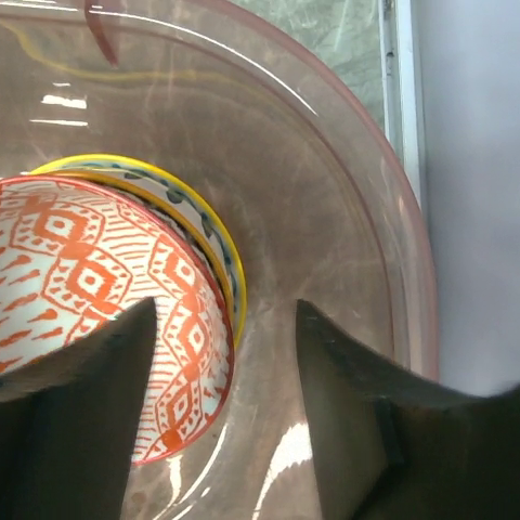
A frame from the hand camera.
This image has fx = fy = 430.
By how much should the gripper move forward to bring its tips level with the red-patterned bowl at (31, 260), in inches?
1.4 in
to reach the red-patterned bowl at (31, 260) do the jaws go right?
no
